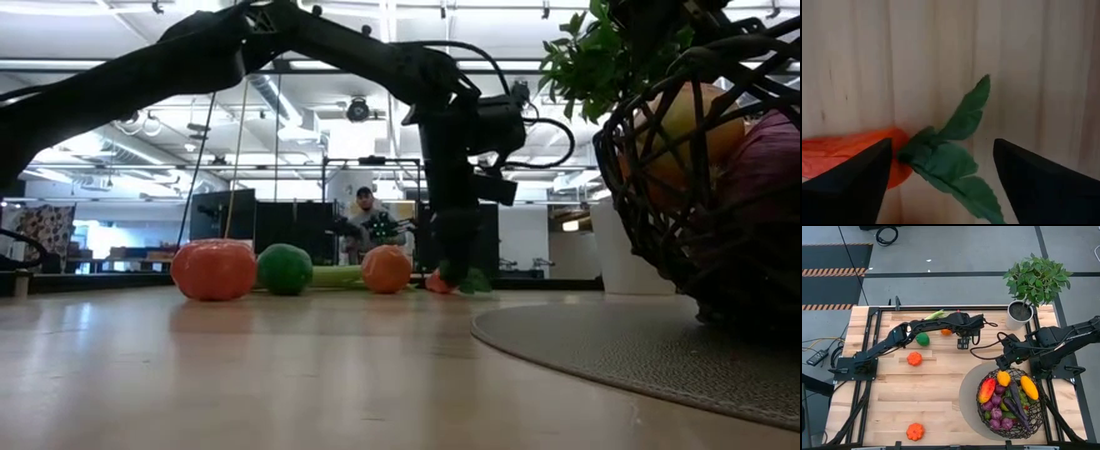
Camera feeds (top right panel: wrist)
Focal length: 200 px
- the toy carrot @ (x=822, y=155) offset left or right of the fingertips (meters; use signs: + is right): -0.076
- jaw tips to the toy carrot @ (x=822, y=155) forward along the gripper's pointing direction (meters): 0.010
